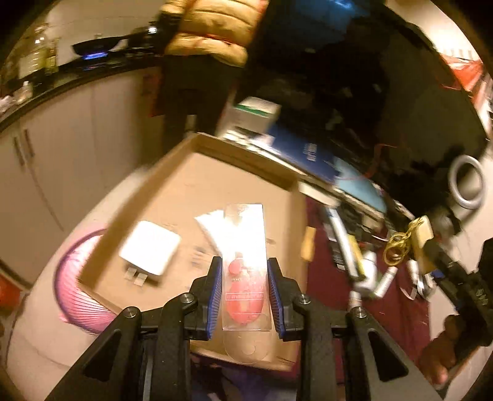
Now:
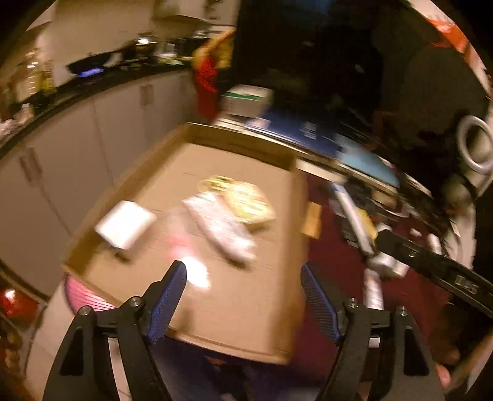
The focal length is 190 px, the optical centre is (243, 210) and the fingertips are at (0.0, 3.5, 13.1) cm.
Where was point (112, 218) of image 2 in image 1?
[129, 238]
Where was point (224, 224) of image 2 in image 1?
[235, 246]
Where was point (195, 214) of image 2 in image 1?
[207, 233]
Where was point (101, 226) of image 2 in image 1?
[121, 248]
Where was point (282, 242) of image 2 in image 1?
[282, 264]
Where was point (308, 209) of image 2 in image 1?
[306, 233]
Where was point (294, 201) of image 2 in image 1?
[294, 224]
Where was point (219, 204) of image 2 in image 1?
[229, 224]
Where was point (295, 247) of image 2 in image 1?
[296, 269]
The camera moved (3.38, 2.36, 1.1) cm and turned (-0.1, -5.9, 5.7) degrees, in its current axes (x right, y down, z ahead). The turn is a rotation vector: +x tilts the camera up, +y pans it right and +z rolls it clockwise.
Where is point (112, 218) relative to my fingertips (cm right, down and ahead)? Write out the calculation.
Match in image 1: (129, 238)
Lens distortion: too large to triangulate
Depth by eye ≈ 15.2 cm
Right of the camera ≈ -12.8 cm
Down from the camera ≈ 0.9 cm
From the fingertips = (right, down, depth) − fingertips = (-12.8, 0.9, 15.2) − (0.0, 3.5, 13.1) = (-12.8, -2.6, 2.1) cm
Between the fingers? no
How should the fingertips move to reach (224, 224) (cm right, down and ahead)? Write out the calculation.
Match in image 1: (235, 246)
Lens distortion: small
Corrected for the turn = (235, 246) rotated by (0.1, 5.9, -5.7) degrees = (258, 245)
Parallax in x = 258 − 224 = 34 px
Pixels from centre = 258 − 243 = 15 px
Depth = (focal length × move right − pixels from centre × move ahead) ÷ parallax = (190 × 3.38 − 15 × 1.1) ÷ 34 = (642.2 − 16.5) ÷ 34 = 625.7 ÷ 34 = 18.4 cm
Right of the camera = (x − centre x) × depth ÷ focal length = (224 − 243) × 18.4 ÷ 190 = -1.8 cm
Down from the camera = (y − centre y) × depth ÷ focal length = (224 − 210) × 18.4 ÷ 190 = 1.4 cm
From the fingertips = (right, down, depth) − fingertips = (-1.8, 1.4, 18.4) − (0.0, 3.5, 13.1) = (-1.8, -2.1, 5.3) cm
Between the fingers? no
